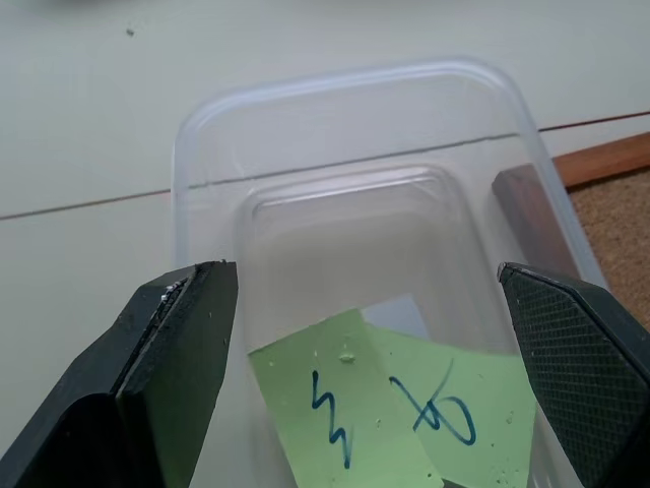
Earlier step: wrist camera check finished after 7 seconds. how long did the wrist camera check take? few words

7 seconds

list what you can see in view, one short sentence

A clear plastic container, green paper notes with blue marks, a wood-framed cork board, a white surface and two black gripper fingers.

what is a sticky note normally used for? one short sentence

It's used for writing short reminders or labels and sticking them somewhere visible.

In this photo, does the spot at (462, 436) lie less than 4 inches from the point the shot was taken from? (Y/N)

N

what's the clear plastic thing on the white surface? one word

Container

